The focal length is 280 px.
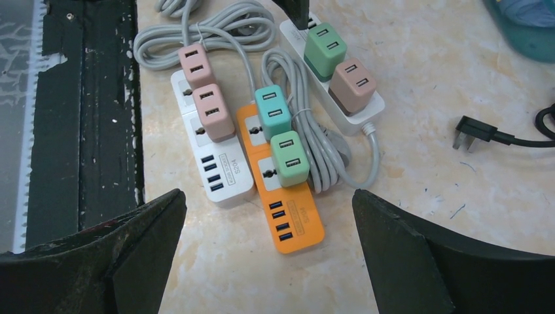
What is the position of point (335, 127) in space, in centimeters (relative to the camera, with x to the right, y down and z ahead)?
(6.8, -3.7, 33.3)

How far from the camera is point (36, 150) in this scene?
32.0 centimetres

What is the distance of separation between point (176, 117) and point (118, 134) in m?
0.070

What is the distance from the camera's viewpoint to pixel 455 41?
36.8 centimetres

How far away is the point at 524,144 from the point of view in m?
0.289

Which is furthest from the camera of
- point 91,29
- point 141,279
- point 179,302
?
point 91,29

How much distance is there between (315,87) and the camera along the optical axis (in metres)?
0.332

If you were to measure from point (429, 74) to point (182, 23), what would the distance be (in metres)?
0.308

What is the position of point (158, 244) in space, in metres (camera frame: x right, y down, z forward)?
(-0.049, 0.035, 0.116)

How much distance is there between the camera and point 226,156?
289 mm

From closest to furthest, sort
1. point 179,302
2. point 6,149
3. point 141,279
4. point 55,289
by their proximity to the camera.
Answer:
point 55,289
point 141,279
point 179,302
point 6,149

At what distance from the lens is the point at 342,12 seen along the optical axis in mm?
383

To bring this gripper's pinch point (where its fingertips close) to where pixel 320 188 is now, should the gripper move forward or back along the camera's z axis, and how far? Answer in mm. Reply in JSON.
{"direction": "forward", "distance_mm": 133}

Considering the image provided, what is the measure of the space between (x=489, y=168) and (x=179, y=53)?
13.99 inches

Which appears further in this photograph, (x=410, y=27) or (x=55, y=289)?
(x=410, y=27)

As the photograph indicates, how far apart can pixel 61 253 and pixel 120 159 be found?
0.279 meters

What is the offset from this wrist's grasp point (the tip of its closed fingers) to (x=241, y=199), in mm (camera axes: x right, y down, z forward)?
(-34, 21, 146)

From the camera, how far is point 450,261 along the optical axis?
6.9 centimetres

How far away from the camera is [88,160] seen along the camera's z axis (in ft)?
1.044

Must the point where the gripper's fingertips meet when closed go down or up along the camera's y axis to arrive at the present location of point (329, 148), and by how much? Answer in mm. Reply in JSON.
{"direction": "up", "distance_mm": 30}

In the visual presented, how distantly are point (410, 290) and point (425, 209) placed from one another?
0.799ft

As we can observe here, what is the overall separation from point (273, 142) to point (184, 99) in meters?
0.127

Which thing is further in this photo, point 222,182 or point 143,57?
point 143,57

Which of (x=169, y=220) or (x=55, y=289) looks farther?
(x=169, y=220)

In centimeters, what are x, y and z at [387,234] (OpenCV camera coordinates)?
(4.1, 2.9, 10.7)

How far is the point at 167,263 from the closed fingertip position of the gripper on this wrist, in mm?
57

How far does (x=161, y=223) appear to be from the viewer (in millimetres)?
120
